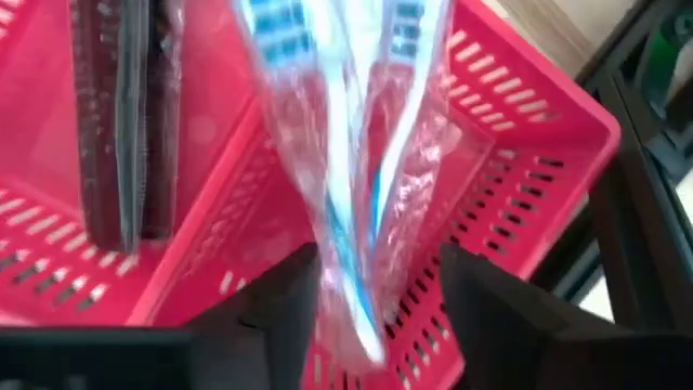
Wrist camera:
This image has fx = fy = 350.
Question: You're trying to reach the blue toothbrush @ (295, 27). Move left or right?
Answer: Hmm, left.

